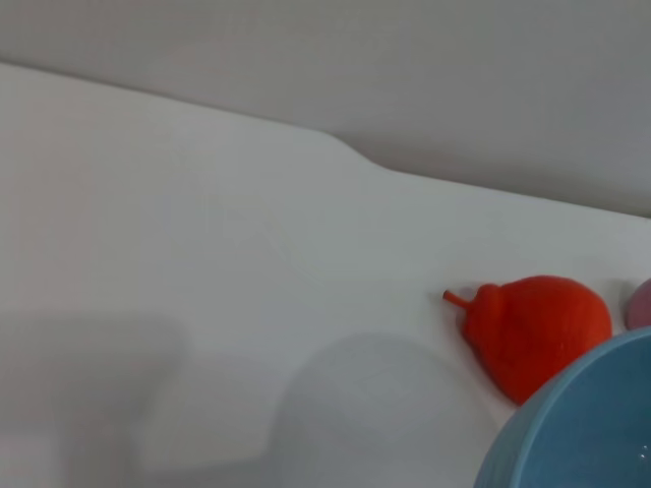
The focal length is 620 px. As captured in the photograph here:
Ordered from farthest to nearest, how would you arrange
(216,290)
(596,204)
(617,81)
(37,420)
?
(596,204)
(617,81)
(216,290)
(37,420)

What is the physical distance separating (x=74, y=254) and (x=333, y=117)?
198 mm

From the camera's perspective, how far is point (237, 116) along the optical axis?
1.369 ft

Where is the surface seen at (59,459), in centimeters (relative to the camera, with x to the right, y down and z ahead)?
(-11.1, 9.2, 26.9)

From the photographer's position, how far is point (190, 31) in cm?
35.3

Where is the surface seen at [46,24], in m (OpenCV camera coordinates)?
(-0.148, -0.121, 0.340)

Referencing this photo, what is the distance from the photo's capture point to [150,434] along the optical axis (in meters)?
0.290

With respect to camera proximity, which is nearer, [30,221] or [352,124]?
[30,221]

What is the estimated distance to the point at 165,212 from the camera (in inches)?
13.96

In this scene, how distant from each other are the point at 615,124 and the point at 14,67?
0.413 m

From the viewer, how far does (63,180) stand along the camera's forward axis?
13.32 inches

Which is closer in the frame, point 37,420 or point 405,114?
point 37,420

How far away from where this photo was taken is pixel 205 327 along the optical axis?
32.9 centimetres

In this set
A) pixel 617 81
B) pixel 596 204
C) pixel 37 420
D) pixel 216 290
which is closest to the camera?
pixel 37 420

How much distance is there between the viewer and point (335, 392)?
0.342 m

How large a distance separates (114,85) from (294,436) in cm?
23.7

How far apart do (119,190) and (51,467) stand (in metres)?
0.151

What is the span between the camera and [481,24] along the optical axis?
1.217 feet

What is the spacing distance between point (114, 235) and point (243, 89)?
0.131m

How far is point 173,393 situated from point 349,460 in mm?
98

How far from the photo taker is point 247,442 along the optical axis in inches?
12.07

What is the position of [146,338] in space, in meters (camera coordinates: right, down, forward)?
(-0.086, 0.046, 0.313)

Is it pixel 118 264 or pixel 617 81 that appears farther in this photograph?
pixel 617 81
